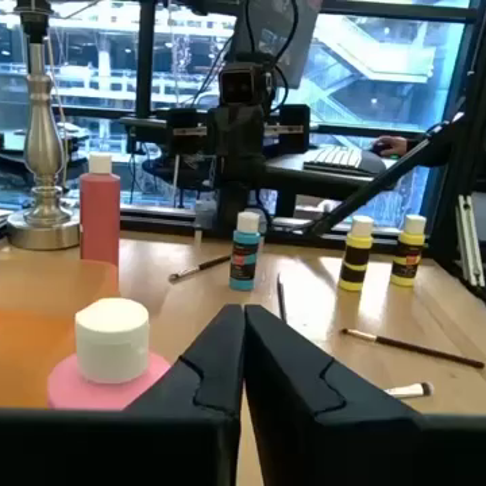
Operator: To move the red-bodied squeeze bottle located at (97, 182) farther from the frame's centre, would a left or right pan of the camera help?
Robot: right
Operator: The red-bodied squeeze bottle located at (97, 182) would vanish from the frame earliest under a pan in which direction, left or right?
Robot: right
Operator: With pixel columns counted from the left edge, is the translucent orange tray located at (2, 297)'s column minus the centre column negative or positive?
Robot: negative
